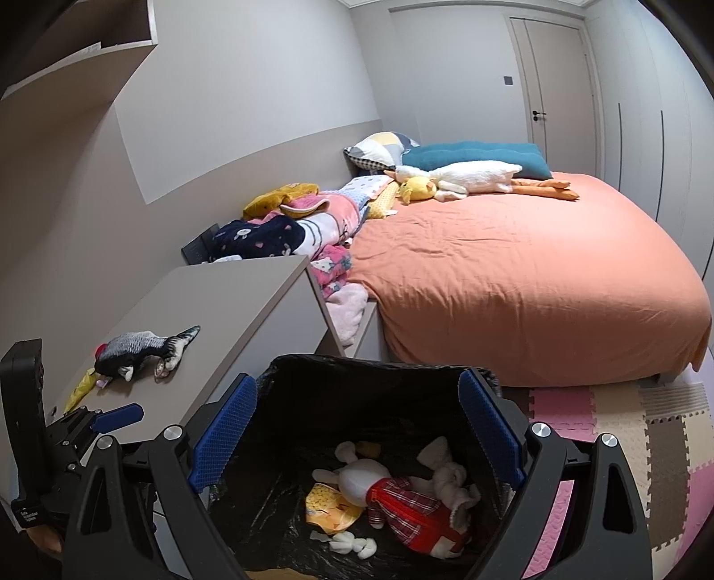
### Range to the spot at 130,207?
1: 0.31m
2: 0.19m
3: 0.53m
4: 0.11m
3: 0.53m

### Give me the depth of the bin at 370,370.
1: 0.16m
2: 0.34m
2: 0.34m

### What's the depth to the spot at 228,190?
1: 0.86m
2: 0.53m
1: 0.86m

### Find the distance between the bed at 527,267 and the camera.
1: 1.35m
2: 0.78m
2: 0.78m

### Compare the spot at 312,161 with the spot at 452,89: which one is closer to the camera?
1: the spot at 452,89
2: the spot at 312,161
2: the spot at 312,161

